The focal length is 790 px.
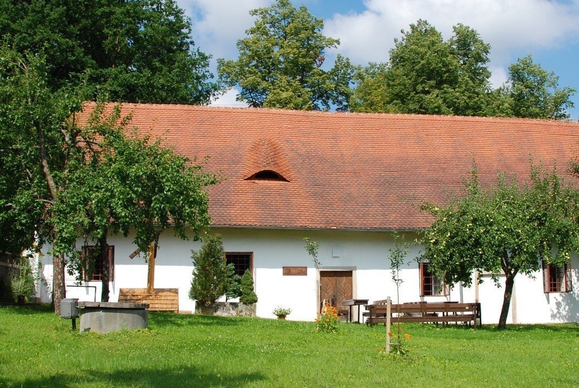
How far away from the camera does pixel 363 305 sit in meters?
22.6

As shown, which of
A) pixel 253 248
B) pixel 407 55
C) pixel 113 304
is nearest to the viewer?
pixel 113 304

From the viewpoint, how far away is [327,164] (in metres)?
27.1

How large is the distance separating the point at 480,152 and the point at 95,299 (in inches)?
564

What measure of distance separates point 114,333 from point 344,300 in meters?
11.7

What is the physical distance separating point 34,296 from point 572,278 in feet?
55.7

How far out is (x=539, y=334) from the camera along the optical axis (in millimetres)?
18948

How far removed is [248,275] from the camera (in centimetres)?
2388

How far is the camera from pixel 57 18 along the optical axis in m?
31.3

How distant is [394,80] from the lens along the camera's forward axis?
42715 millimetres

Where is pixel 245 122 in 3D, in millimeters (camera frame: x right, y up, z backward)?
(-1590, 2582, -28884)

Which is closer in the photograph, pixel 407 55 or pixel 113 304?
pixel 113 304

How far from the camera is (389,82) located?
4329 centimetres

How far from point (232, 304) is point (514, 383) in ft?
47.2

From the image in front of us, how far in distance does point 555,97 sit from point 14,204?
35.6 m

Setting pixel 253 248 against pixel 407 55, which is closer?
pixel 253 248

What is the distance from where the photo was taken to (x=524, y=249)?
19376 mm

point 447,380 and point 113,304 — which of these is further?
point 113,304

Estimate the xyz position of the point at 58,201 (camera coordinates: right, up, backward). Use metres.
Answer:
(-4.88, -0.15, -17.25)

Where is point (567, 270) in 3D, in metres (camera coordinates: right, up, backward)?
(9.19, -2.53, -25.68)

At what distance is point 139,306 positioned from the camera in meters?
14.7

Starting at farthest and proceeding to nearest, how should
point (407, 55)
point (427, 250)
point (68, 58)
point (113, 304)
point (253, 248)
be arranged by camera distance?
point (407, 55)
point (68, 58)
point (253, 248)
point (427, 250)
point (113, 304)

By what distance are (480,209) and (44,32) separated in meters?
19.2
